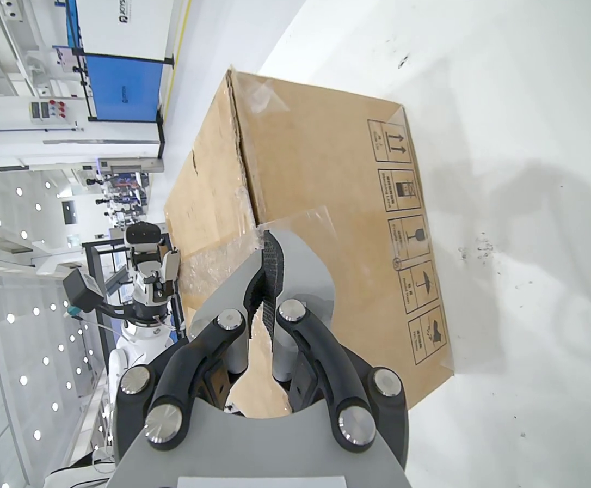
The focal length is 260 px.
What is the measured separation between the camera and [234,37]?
1.748 m

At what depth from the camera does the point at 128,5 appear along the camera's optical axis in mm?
2290

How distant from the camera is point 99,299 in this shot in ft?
1.198

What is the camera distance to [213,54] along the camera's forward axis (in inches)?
81.71

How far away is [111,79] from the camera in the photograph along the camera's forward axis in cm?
306.2

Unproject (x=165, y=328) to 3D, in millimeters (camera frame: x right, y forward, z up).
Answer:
(-239, 453, -152)

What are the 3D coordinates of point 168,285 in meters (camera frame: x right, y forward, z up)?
(-0.216, 0.421, -0.069)

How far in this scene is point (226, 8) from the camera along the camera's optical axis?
5.806 ft

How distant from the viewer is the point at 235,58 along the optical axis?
1788 mm

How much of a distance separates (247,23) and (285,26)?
46.7 cm

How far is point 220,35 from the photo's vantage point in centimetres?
191.7

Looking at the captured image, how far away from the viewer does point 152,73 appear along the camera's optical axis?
313.9cm

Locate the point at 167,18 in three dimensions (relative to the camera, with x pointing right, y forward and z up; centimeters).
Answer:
(-134.8, 253.1, 237.0)
